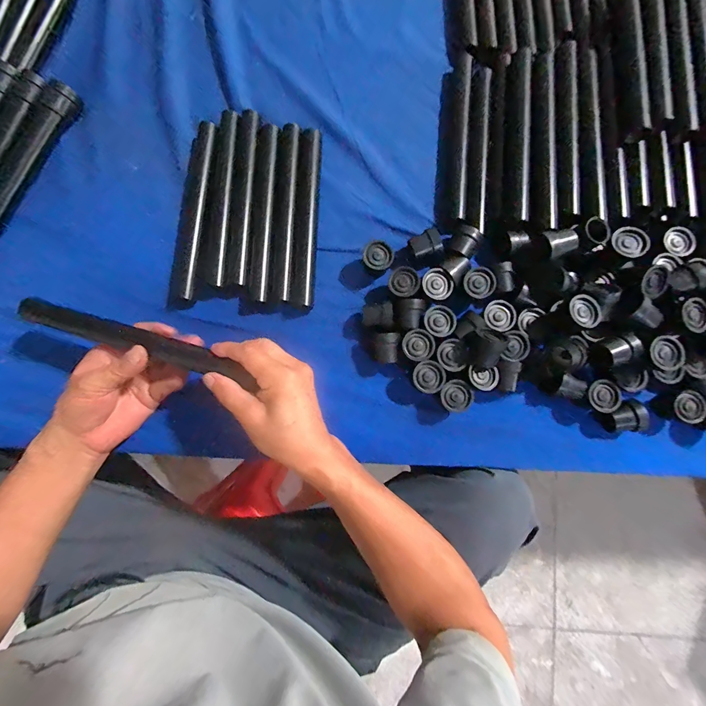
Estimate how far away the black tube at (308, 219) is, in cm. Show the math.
Opposite edges: (312, 129), (302, 310)
True size ~ 21.6 cm
Size in the image = sqrt((312 - 302)**2 + (310 - 129)**2) = 181 px
Focal length ~ 340 px
Distance from the camera = focal length * true size / size in the image = 340 * 21.6 / 181 = 40.6 cm
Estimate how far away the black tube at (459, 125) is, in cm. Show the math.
Opposite edges: (461, 52), (455, 219)
True size ~ 20.7 cm
Size in the image = sqrt((461 - 455)**2 + (219 - 52)**2) = 167 px
Distance from the camera = focal length * true size / size in the image = 340 * 20.7 / 167 = 42.1 cm
